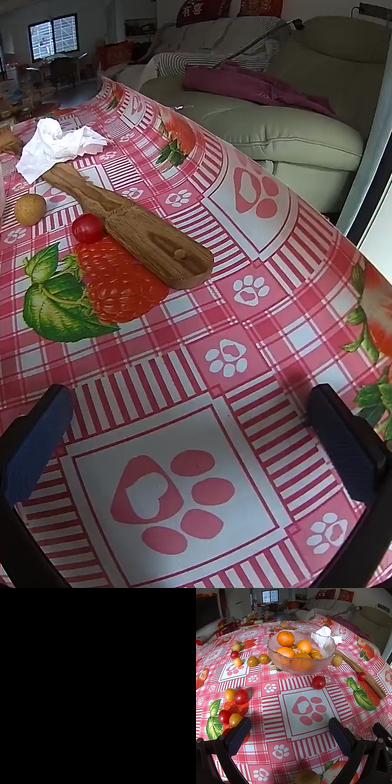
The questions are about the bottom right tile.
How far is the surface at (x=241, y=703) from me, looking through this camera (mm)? 114 mm
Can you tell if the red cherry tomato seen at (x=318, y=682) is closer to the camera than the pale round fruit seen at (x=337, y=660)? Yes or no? Yes
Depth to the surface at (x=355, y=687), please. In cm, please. 15.1 cm
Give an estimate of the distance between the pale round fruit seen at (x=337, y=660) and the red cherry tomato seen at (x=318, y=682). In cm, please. 8.2 cm
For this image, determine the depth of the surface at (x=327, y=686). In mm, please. 149 mm
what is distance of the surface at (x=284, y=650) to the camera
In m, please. 0.150 m
